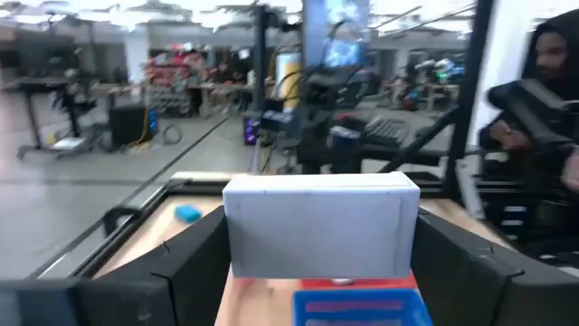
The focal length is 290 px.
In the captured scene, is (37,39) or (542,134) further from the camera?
(37,39)

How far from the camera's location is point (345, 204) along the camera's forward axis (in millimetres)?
91

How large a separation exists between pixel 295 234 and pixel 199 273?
0.034m

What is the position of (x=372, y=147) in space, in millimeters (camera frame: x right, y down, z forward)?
(277, -64, 1011)

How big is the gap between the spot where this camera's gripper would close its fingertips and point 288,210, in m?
0.021

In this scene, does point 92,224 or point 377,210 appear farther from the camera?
point 92,224

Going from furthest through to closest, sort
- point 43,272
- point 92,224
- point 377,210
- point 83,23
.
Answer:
point 83,23
point 92,224
point 43,272
point 377,210

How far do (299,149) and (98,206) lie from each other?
7.758ft

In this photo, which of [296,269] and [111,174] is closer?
[296,269]

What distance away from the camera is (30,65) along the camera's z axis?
291.3 centimetres

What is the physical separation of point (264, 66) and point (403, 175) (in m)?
1.120

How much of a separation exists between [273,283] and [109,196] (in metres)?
2.655

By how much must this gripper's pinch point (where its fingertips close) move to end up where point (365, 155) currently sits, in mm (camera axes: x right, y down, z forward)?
(248, -55, 917)

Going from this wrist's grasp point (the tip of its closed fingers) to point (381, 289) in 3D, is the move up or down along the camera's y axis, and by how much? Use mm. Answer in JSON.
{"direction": "down", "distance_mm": 131}

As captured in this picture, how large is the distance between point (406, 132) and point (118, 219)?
939 millimetres

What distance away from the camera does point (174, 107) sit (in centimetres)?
474.5

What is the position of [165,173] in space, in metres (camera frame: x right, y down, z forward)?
(-1.343, 0.082, 3.089)

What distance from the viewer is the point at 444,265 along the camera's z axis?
78 mm

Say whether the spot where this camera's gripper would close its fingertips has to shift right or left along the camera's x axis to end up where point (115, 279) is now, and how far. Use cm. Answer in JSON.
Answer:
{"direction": "left", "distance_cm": 4.3}

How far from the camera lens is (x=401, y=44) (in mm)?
4225

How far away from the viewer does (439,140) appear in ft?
3.413

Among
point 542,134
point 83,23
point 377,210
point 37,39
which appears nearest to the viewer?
point 377,210

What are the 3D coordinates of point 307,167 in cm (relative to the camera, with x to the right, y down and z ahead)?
(3.7, 0.3, 72.6)

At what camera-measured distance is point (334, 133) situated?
0.514m

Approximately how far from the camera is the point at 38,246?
1.875 meters

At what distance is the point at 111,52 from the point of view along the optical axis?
433.0 centimetres

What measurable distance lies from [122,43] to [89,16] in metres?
0.511
